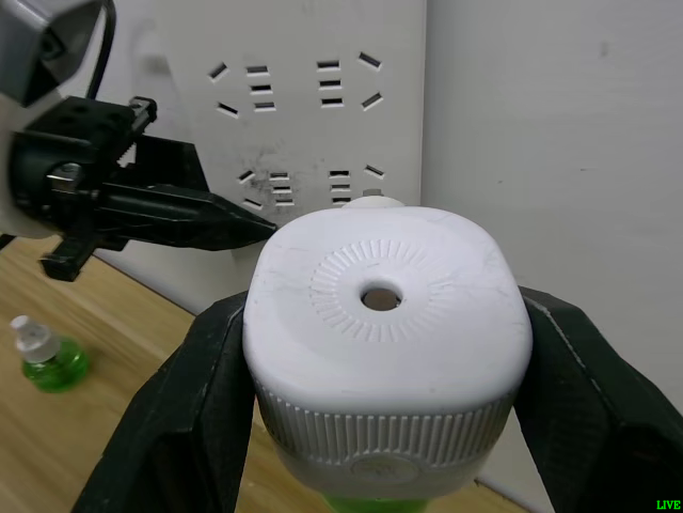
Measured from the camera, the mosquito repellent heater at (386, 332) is 7.3 centimetres away.
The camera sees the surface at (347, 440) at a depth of 7.0 centimetres.
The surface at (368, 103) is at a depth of 15.5 centimetres.
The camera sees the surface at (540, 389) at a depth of 7.5 centimetres.
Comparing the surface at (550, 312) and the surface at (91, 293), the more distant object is the surface at (91, 293).
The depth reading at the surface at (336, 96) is 15.3 centimetres.
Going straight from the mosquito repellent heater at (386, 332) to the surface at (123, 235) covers 13.9 centimetres.
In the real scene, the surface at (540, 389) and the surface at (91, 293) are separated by 51.6 centimetres, point to point.
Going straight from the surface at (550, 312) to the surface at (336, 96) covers 11.2 centimetres.
